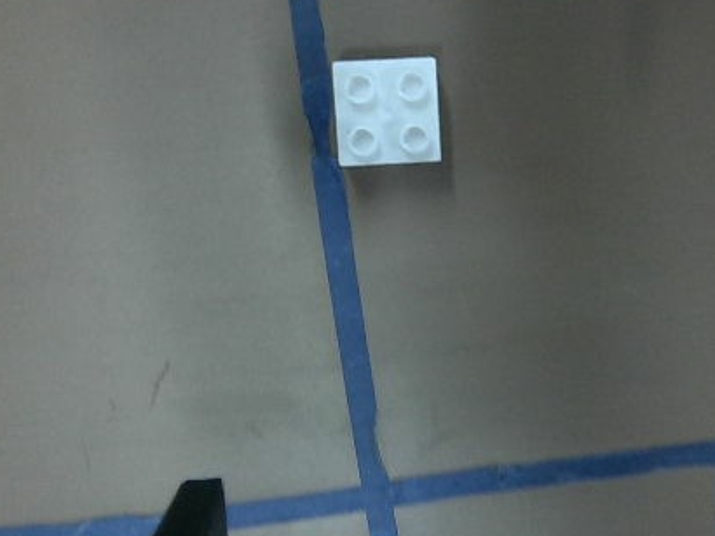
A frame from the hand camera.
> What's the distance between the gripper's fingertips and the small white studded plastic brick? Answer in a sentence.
It measures 12.9 centimeters.
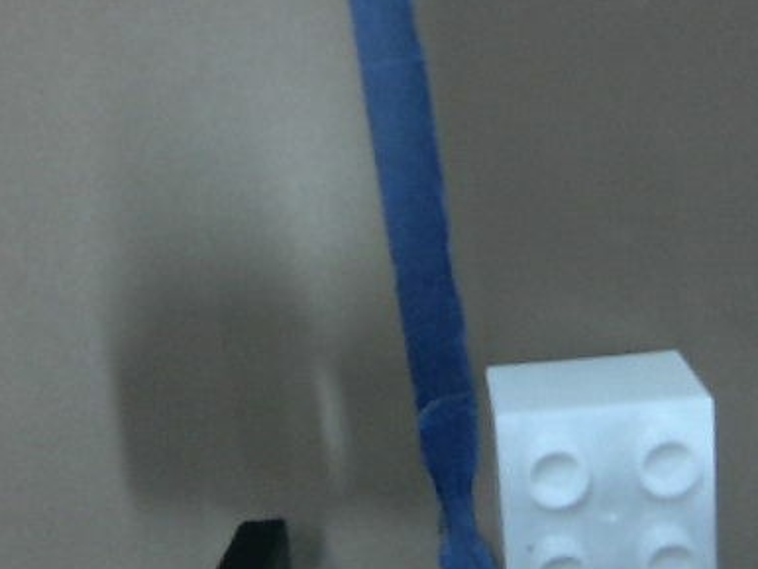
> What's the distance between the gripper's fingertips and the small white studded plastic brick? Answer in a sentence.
It measures 3.3 centimeters.
